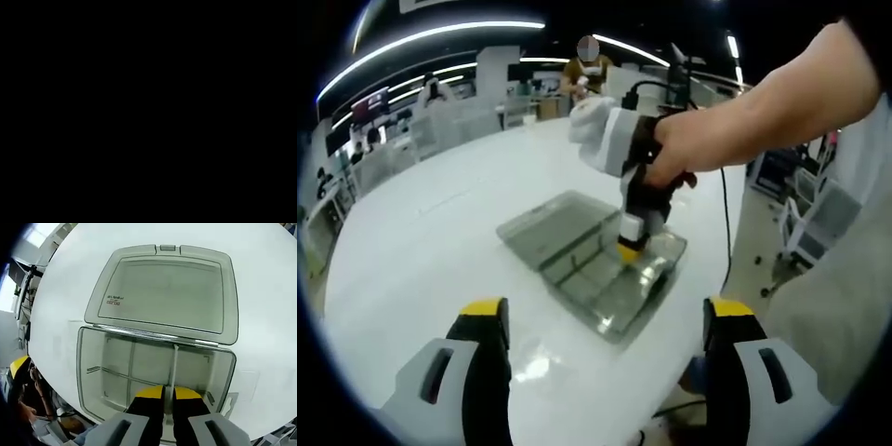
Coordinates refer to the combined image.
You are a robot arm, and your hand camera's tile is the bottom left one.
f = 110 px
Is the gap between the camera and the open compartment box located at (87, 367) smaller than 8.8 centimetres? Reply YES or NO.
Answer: NO
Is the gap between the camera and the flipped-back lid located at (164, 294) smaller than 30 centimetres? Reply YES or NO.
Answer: YES
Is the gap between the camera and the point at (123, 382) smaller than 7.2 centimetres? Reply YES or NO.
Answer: NO
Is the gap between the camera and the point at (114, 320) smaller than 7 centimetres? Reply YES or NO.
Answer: NO
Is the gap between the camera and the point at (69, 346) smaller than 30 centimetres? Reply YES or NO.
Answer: YES
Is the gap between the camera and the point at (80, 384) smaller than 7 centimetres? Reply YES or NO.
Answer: NO
